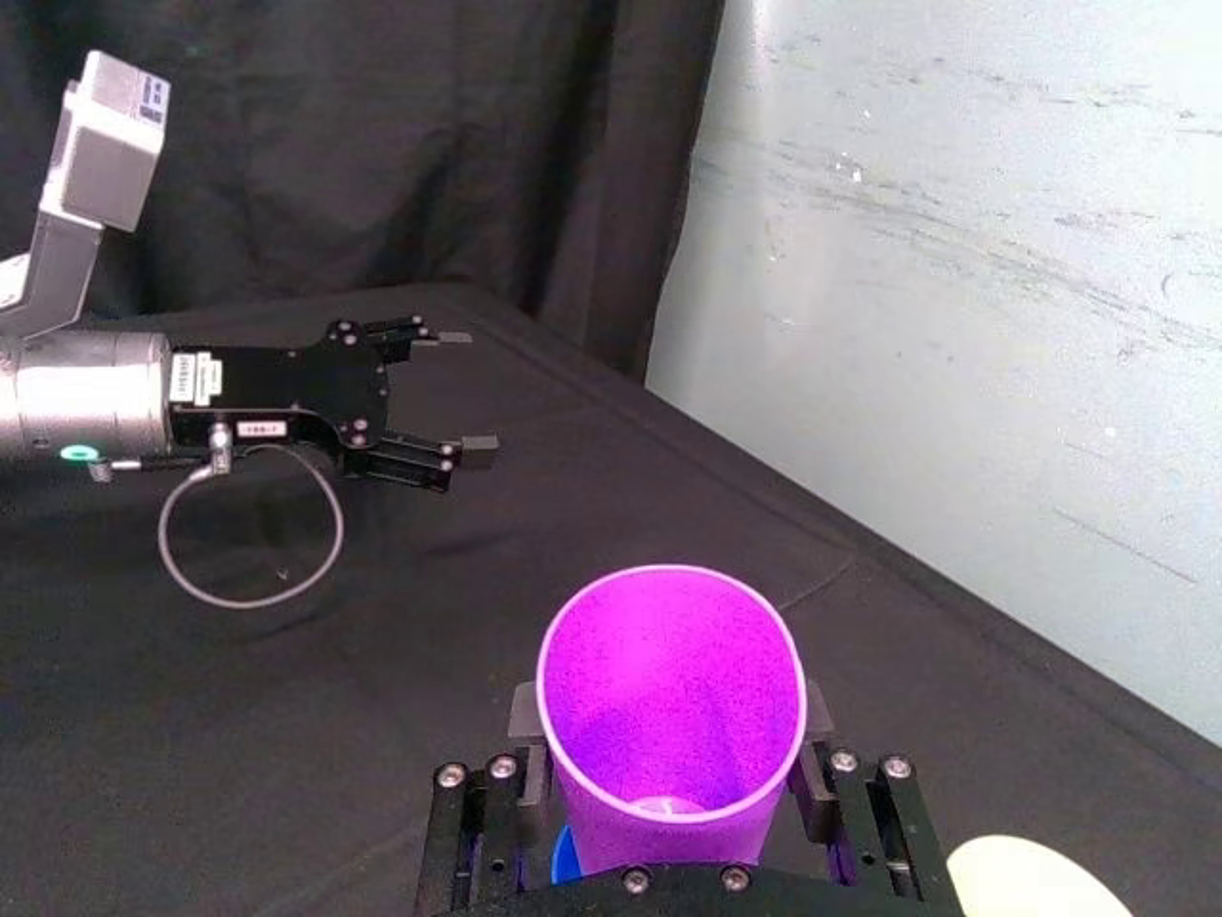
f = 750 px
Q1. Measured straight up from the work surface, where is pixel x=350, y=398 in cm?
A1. about 12.0 centimeters

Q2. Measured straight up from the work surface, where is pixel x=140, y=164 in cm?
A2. about 23.5 centimeters

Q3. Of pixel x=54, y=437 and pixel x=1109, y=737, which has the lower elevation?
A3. pixel x=1109, y=737

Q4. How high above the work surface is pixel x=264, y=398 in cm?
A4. about 12.2 centimeters

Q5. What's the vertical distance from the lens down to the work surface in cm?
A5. about 29.9 centimeters

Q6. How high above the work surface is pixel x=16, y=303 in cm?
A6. about 17.7 centimeters

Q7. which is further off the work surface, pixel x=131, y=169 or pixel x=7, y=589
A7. pixel x=131, y=169

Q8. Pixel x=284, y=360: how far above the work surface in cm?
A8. about 13.0 centimeters

